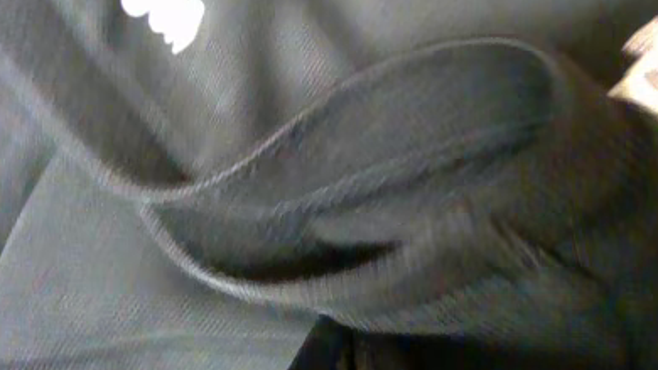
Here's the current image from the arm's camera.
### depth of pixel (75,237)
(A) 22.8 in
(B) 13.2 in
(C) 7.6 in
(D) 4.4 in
(D)

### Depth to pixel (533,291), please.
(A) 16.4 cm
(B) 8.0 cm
(B)

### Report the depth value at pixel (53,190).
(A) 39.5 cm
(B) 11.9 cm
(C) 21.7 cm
(B)

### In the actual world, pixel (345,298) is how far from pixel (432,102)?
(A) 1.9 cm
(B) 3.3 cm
(B)

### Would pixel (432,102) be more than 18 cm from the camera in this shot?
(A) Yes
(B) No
(B)

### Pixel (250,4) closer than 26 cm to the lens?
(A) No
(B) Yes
(B)

